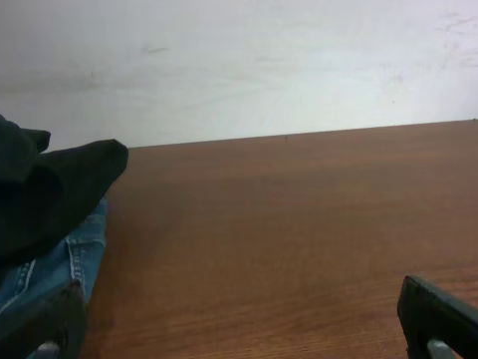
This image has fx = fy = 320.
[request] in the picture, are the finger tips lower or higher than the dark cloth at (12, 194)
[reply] lower
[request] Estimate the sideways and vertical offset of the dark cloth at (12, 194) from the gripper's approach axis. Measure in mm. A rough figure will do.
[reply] 164 millimeters to the left, then 37 millimeters down
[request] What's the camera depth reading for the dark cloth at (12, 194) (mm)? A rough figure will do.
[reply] 227 millimeters
